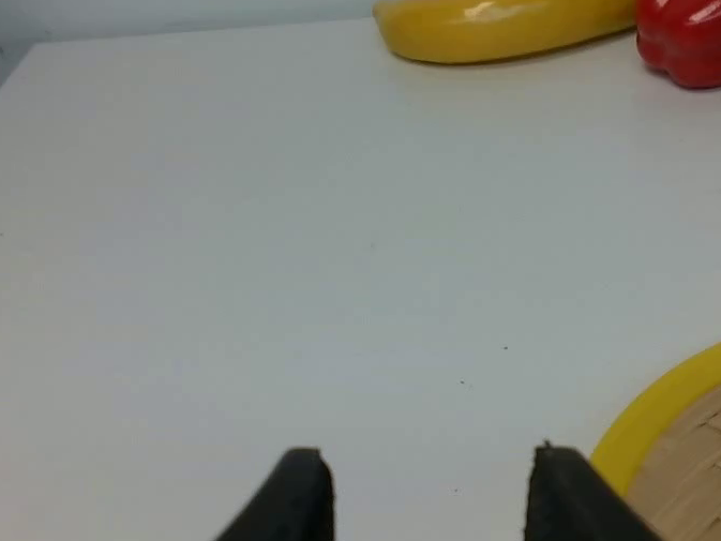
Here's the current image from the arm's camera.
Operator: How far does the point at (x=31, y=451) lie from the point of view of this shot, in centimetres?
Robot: roughly 32.7 cm
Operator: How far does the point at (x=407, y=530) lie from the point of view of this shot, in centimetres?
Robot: roughly 27.9 cm
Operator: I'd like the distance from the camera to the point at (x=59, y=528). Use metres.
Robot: roughly 0.299 m
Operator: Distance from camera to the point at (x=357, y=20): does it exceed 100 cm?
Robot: nope
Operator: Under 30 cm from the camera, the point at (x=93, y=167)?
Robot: nope
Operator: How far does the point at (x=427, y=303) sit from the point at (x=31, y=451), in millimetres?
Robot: roughly 144 mm
